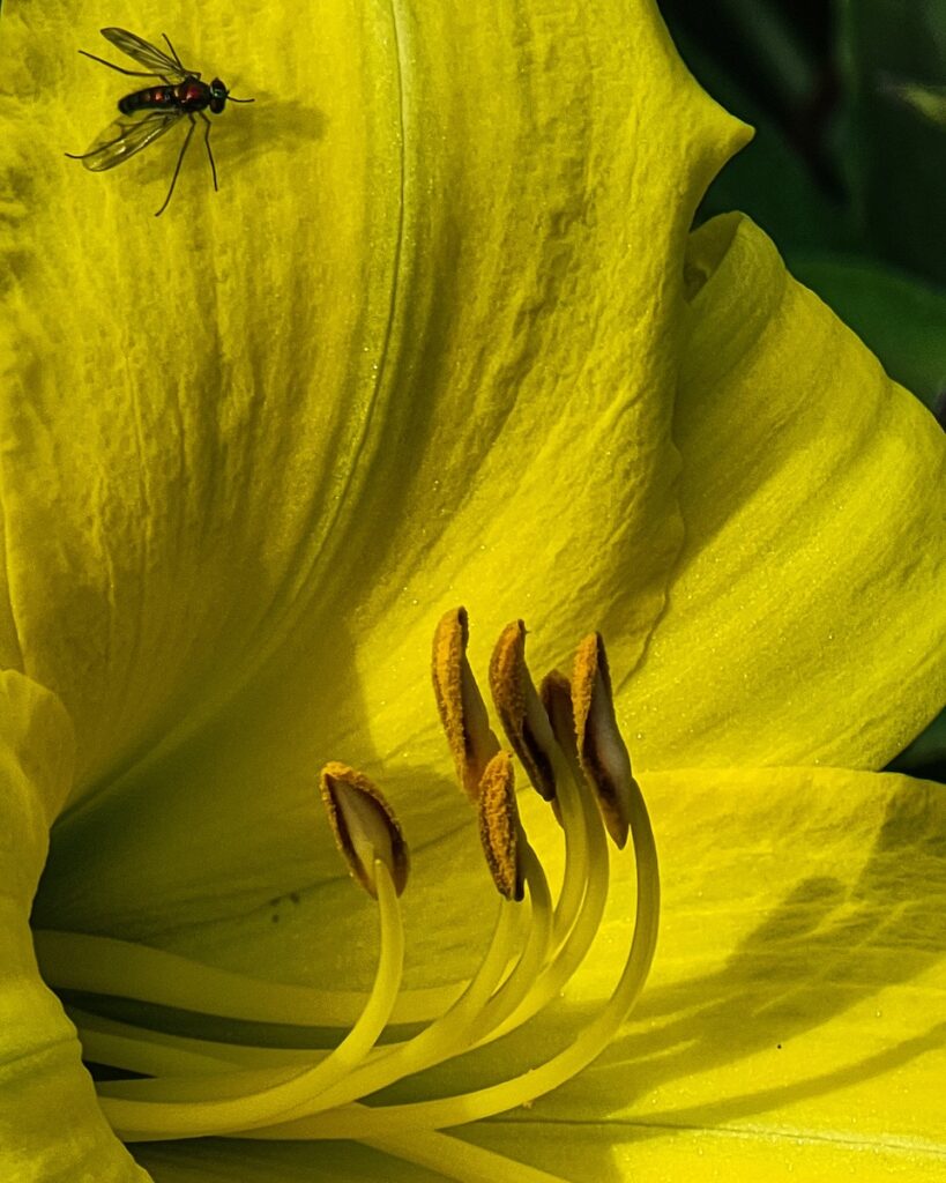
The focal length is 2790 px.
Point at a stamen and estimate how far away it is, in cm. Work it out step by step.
Pixel: (261, 1088)
Endpoints: (125, 1140), (401, 968)
Size in pixels = √((401 - 125)² + (1140 - 968)²) = 325 px
Physical size ≈ 1.4 cm
Depth = focal length × physical size / size in pixels = 2790 × 1.4 / 325 = 12.0 cm
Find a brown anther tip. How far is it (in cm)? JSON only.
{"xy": [602, 737], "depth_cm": 12.1}
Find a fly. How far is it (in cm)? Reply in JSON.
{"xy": [154, 106], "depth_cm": 11.5}
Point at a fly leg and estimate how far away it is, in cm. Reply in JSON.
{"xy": [179, 164], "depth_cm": 11.8}
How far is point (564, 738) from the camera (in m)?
0.123
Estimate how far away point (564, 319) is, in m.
0.126
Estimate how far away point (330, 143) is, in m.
0.121
